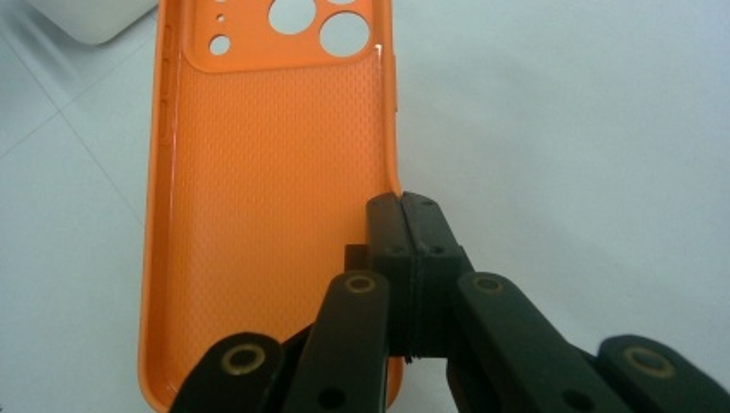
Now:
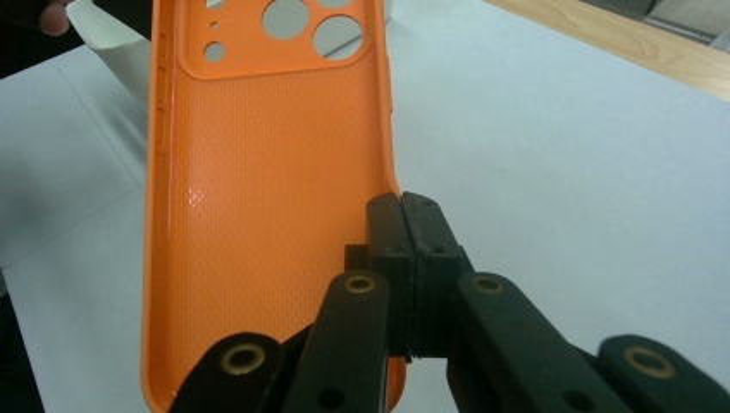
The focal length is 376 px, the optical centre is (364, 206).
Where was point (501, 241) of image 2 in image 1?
[489, 140]
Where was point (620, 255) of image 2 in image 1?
[644, 146]
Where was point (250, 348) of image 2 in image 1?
on the gripper
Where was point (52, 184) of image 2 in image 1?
out of view
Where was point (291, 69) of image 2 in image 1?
moved
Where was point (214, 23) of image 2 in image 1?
moved
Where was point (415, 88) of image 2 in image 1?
out of view
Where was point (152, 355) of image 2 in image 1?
moved
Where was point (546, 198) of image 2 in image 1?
[550, 80]
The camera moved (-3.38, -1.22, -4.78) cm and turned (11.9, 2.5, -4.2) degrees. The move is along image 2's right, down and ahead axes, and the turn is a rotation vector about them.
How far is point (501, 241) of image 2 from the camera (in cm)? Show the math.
Same point in image 1: (489, 140)
Lens distortion: small
With the camera's turn undone = (489, 140) rotated by (-11.9, -2.5, 4.2) degrees = (471, 228)
Disparity in x = 471 - 501 = -30 px
Pixels from centre = 471 - 364 = 107 px
Depth = (focal length * move right - pixels from centre * move ahead) / disparity = (376 * (-3.38) - 107 * (-4.78)) / (-30) = (-1270.88 - (-511.46)) / (-30) = -759.42 / (-30) = 25.3 cm
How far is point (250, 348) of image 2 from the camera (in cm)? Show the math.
Same point in image 1: it moves with the camera, so can't triangulate
Depth: about 5.7 cm
